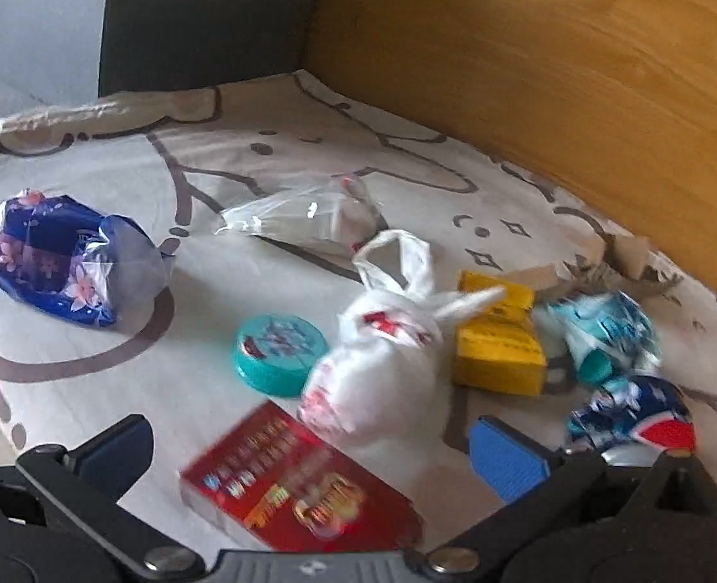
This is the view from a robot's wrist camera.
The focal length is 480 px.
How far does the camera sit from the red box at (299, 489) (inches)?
About 6.6 inches
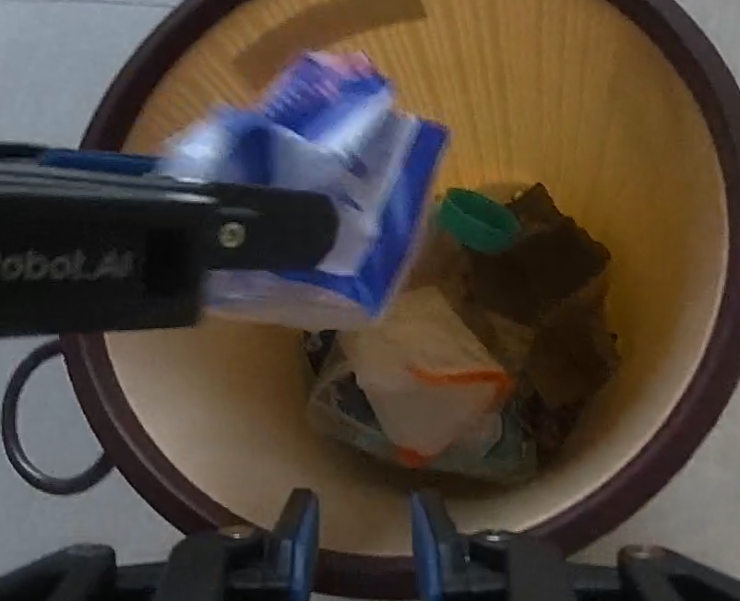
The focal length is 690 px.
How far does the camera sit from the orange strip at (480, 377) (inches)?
About 13.3 inches
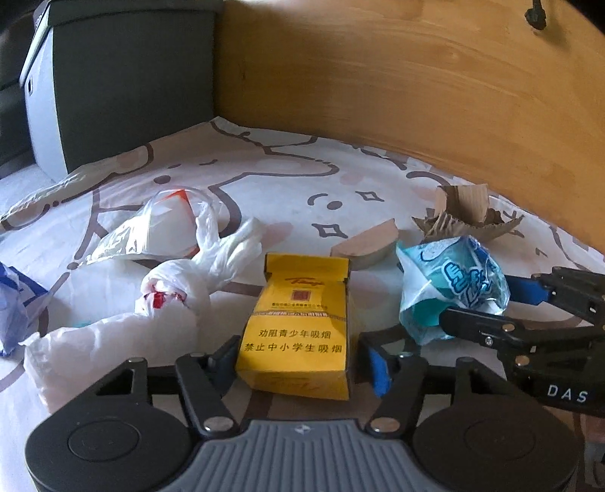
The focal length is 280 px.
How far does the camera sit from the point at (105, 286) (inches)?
About 7.5 inches
